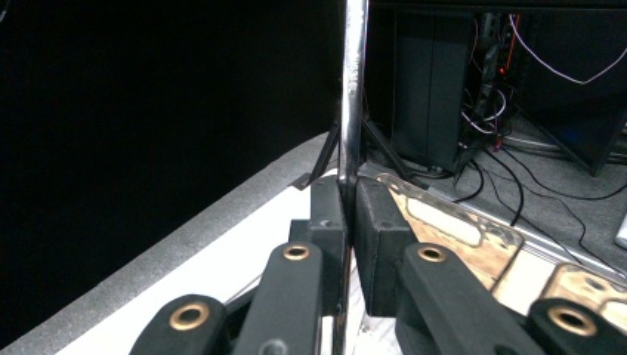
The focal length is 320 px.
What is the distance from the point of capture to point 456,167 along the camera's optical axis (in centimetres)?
132.7

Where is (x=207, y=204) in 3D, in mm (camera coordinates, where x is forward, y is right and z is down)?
(1353, -444, 115)

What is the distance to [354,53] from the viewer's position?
0.096 m

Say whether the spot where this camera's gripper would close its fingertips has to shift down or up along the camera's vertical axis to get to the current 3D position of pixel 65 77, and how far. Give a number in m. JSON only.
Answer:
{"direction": "up", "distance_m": 0.274}

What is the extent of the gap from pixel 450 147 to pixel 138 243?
1.259 metres

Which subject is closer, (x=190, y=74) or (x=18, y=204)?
(x=18, y=204)

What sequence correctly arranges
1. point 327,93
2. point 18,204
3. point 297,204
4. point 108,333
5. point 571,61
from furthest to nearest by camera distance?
point 327,93, point 571,61, point 18,204, point 297,204, point 108,333

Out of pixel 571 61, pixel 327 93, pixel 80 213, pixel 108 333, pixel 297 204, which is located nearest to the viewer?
pixel 108 333

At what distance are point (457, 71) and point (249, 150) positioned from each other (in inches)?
33.84

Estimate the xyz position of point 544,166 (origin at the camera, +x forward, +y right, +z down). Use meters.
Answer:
(1.346, 0.978, -0.047)

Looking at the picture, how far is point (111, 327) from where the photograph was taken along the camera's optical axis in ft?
1.157

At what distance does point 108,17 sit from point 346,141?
105.0cm

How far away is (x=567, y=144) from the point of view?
1232 millimetres

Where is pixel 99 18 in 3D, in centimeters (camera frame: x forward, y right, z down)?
(85.6, -57.2, -42.7)

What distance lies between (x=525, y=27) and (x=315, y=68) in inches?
35.35

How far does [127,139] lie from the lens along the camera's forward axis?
102.5cm

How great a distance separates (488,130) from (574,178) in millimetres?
373

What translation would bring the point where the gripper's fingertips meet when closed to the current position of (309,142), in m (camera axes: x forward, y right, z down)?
(1.566, -0.026, -0.187)

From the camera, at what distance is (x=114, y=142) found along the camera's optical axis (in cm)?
99.9

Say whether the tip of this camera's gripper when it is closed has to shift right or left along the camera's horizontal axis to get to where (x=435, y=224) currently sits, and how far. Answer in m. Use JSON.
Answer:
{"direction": "right", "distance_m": 0.124}

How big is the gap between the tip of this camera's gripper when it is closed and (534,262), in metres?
0.320

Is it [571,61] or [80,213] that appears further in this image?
[571,61]

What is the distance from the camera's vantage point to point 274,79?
1.333 meters

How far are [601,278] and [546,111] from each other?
135.5cm

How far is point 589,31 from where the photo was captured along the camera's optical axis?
1064mm

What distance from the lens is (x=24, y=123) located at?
0.829m

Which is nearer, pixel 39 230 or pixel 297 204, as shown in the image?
pixel 297 204
